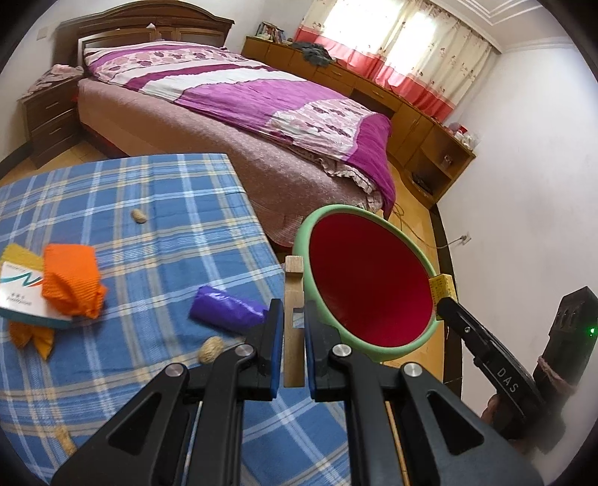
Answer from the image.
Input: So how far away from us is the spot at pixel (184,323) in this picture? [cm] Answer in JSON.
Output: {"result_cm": 19}
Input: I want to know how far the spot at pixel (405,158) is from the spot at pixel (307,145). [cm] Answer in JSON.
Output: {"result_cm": 230}
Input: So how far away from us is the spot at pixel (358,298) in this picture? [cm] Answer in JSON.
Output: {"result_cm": 48}
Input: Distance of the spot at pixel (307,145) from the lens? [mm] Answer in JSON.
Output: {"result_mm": 668}
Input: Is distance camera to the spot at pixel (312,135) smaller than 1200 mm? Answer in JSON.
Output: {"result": true}
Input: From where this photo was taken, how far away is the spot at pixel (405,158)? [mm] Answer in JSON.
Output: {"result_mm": 2415}
